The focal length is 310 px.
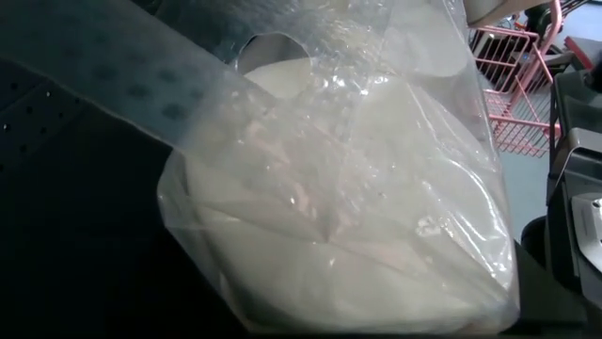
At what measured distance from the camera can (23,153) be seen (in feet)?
0.963

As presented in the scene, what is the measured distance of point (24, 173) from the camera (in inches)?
11.29

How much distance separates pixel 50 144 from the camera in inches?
12.23

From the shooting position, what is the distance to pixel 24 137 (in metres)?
0.290

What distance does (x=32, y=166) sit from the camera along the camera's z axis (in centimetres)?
29.3

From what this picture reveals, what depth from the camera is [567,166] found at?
14.38 inches

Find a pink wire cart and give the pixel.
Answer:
[513,89]

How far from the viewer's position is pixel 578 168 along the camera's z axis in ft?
1.183
